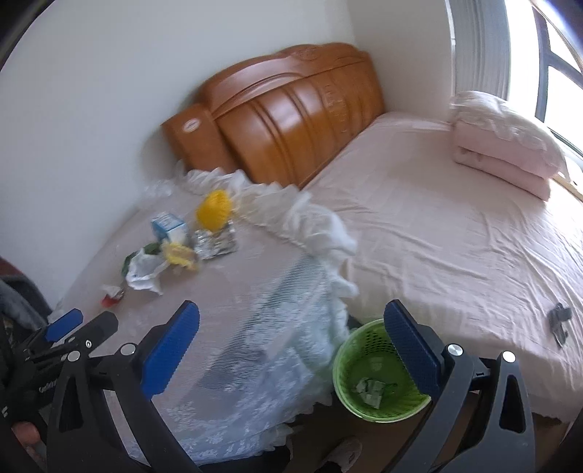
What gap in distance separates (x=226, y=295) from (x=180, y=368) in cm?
13.2

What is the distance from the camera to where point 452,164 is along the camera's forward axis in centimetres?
86.7

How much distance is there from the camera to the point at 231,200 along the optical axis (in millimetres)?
459

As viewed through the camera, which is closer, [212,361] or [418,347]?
[418,347]

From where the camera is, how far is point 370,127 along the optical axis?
1233mm

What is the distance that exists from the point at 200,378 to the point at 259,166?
661 mm

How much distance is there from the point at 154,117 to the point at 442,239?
1.027 m

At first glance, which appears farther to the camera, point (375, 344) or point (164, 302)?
point (375, 344)

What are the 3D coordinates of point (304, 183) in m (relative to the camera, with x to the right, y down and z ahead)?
(0.057, -0.242, 0.952)

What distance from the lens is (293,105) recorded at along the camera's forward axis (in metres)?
0.791

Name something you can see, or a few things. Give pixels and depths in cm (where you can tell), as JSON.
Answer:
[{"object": "carton", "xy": [168, 226], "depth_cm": 35.4}, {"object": "green basket", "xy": [375, 370], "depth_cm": 60.2}, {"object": "pink sheet", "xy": [455, 237], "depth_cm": 62.4}, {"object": "shoe", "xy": [342, 451]}]

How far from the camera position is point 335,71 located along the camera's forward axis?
0.934 m

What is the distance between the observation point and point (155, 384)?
61 millimetres

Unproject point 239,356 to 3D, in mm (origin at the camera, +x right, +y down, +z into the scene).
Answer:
(-71, 158, 269)

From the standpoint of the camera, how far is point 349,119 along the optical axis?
107.4 centimetres

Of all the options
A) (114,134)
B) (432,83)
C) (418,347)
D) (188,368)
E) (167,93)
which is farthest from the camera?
(432,83)

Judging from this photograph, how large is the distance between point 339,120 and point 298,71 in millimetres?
337

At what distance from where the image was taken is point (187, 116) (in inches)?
21.74
